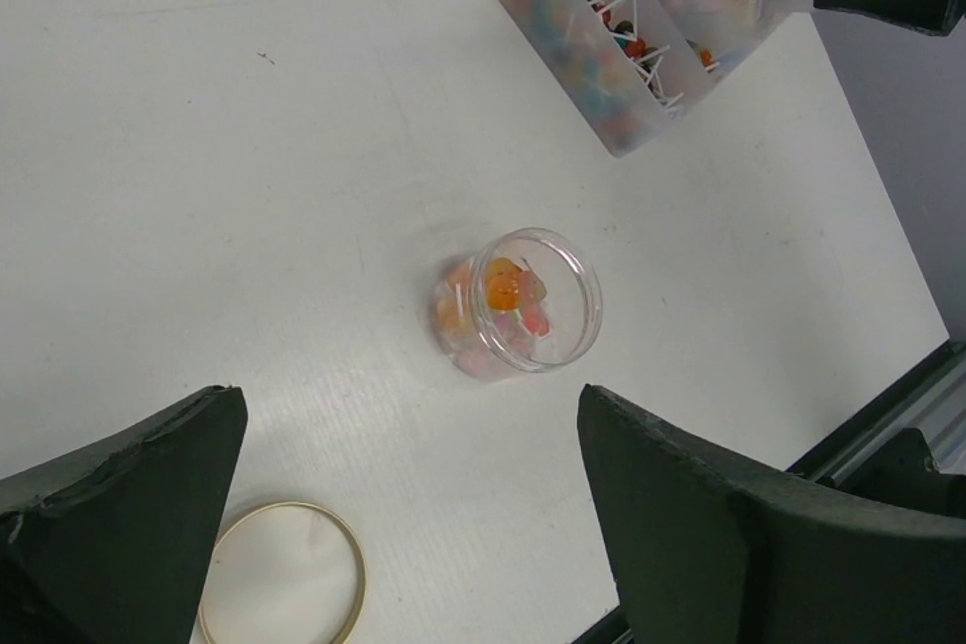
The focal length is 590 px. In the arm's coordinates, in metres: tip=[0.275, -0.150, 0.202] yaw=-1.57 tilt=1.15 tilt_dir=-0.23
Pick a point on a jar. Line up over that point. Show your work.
Jar: at (517, 295)
Going straight down, the gripper lands at: (257, 429)
Error right in the picture ≈ 0.144 m
Error up in the picture ≈ 0.083 m
Picture right, in the arm's axes = (cos(yaw), sin(yaw)) = (cos(-1.57), sin(-1.57)) = (0.001, -1.000)
Picture up, in the arm's axes = (-sin(yaw), cos(yaw)) = (1.000, 0.001)
Move = error right × picture right + error up × picture up = 0.144 × (0.001, -1.000) + 0.083 × (1.000, 0.001) = (0.083, -0.144) m
Target = tip + move = (0.275, -0.150) + (0.083, -0.144) = (0.358, -0.294) m
Distance to move = √(0.083² + (-0.144)²) = 0.166 m
Already lined up (within 0.02 m)? 0.166 ≥ 0.02, so no
